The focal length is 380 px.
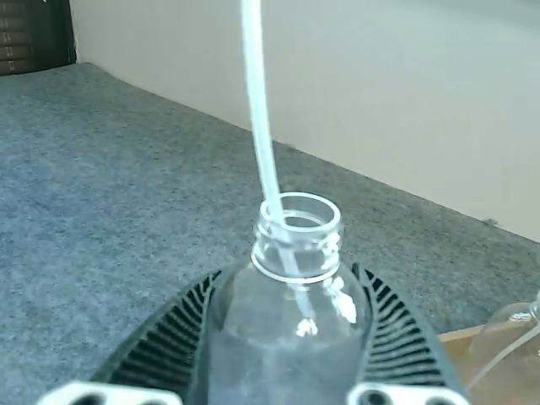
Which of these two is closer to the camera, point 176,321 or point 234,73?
point 176,321

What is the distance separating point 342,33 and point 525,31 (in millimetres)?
185

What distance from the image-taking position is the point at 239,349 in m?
0.100

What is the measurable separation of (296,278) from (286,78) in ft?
1.485

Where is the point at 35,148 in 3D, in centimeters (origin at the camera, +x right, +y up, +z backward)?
(-28.3, 6.3, -44.4)

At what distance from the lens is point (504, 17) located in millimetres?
362

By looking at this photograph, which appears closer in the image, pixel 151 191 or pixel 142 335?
pixel 142 335

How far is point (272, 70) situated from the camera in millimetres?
515

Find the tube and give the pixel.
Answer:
[257,110]

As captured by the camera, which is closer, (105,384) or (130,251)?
(105,384)

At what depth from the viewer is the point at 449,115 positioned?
422mm

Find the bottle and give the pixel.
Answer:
[291, 338]

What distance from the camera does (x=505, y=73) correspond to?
0.379 metres

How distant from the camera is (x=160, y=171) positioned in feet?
1.450

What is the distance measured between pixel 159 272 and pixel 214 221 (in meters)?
0.085

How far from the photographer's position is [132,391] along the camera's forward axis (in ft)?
0.238

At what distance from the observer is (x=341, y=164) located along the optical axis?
0.517m

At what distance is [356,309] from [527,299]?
32.4cm

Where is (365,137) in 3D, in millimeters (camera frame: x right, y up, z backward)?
(109, 84, -483)
